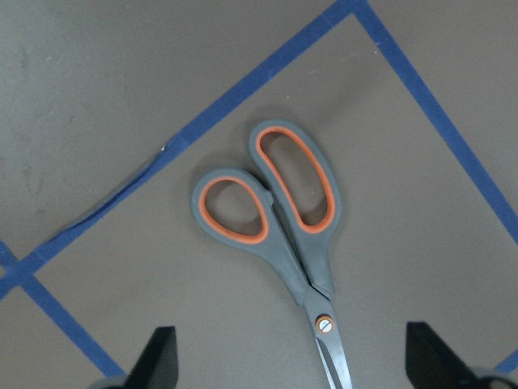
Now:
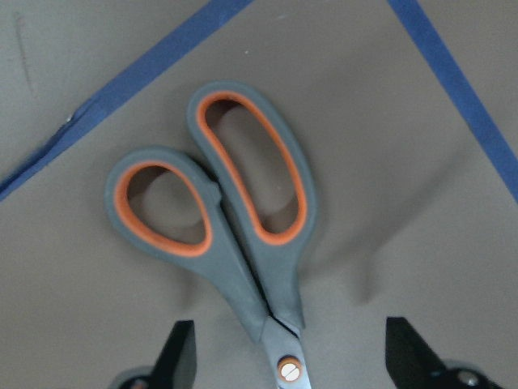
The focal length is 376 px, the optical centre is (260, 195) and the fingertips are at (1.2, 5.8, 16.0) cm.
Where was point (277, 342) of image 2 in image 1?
[315, 304]
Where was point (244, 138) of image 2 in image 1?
[288, 158]
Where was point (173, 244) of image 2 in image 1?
[239, 235]
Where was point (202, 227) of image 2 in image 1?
[260, 222]
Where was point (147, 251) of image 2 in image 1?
[222, 241]
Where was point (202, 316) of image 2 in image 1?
[260, 287]
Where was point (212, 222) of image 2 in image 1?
[268, 218]
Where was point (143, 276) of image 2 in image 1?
[217, 259]
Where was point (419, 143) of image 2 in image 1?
[415, 161]
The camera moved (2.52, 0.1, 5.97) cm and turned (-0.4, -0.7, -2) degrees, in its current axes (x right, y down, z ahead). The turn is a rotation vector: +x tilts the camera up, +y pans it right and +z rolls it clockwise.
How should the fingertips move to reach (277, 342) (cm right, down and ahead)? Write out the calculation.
Same point in image 1: (315, 304)
Lens distortion: small
Corrected for the turn = (315, 304) rotated by (0.4, 0.7, 2) degrees = (316, 303)
Parallax in x = 316 − 277 = 39 px
Pixels from centre = 316 − 260 = 56 px
Depth = (focal length × move right − pixels from centre × move ahead) / parallax = (376 × 2.52 − 56 × 5.97) / 39 = (947.52 − 334.32) / 39 = 613.2 / 39 = 15.7 cm
Right of the camera = (x − centre x) × depth / focal length = (277 − 260) × 15.7 / 376 = 0.7 cm
Down from the camera = (y − centre y) × depth / focal length = (342 − 195) × 15.7 / 376 = 6.1 cm
Offset = (right, down, depth) − fingertips = (0.7, 6.1, 15.7) − (1.2, 5.8, 16.0) = (-0.5, 0.3, -0.3) cm
Between the fingers? yes
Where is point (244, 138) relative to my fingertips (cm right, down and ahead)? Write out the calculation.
Same point in image 1: (288, 158)
Lens distortion: small
Corrected for the turn = (288, 158) rotated by (0.4, 0.7, 2) degrees = (294, 156)
Parallax in x = 294 − 244 = 50 px
Pixels from centre = 294 − 260 = 34 px
Depth = (focal length × move right − pixels from centre × move ahead) / parallax = (376 × 2.52 − 34 × 5.97) / 50 = (947.52 − 202.98) / 50 = 744.54 / 50 = 14.9 cm
Right of the camera = (x − centre x) × depth / focal length = (244 − 260) × 14.9 / 376 = -0.6 cm
Down from the camera = (y − centre y) × depth / focal length = (138 − 195) × 14.9 / 376 = -2.3 cm
Offset = (right, down, depth) − fingertips = (-0.6, -2.3, 14.9) − (1.2, 5.8, 16.0) = (-1.8, -8.1, -1.1) cm
Between the fingers? no
